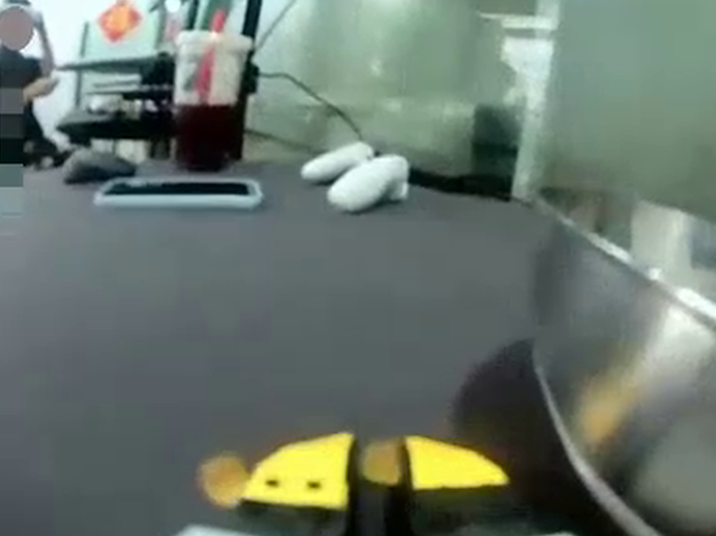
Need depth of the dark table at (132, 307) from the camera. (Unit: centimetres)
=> 18.6cm
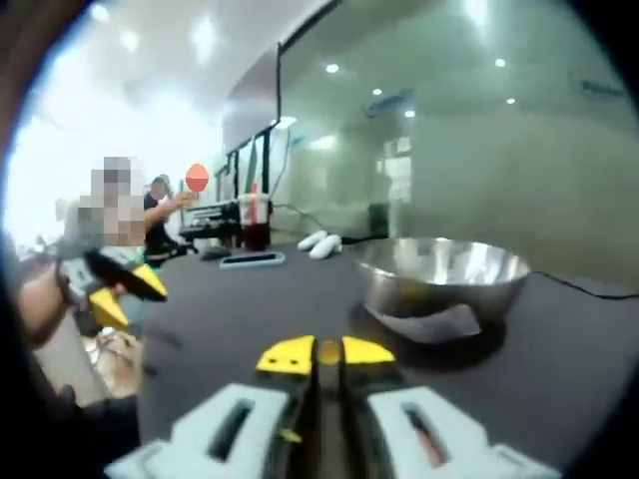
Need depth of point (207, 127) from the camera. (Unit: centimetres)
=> 281.8cm
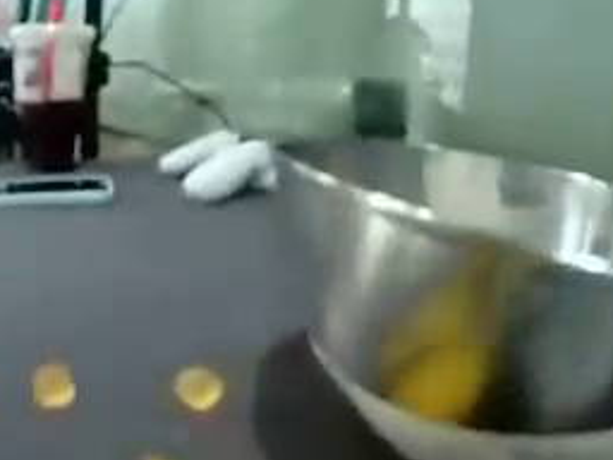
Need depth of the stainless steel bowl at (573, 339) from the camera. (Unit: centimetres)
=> 6.5cm
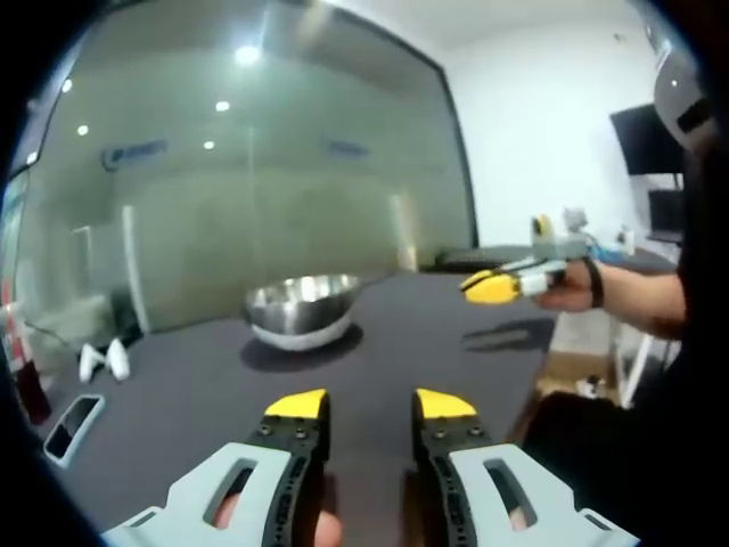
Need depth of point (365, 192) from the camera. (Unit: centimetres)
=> 92.9cm
